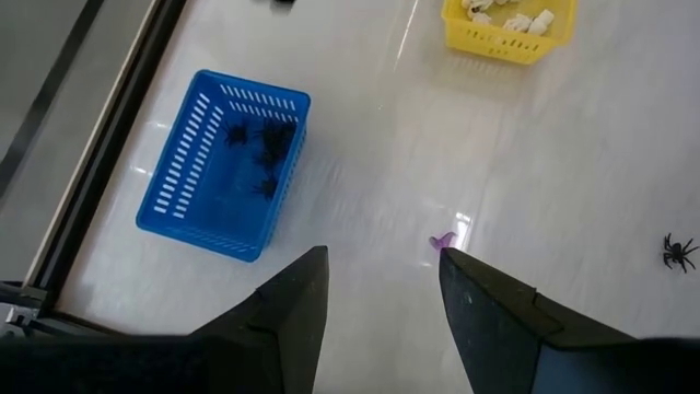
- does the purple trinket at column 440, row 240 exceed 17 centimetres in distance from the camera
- Yes.
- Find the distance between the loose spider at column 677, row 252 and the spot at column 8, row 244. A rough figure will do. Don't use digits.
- One hundred seventy-nine centimetres.
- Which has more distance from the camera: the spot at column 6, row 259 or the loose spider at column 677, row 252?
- The spot at column 6, row 259.
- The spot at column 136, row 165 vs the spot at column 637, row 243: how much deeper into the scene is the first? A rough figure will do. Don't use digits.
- Five centimetres.
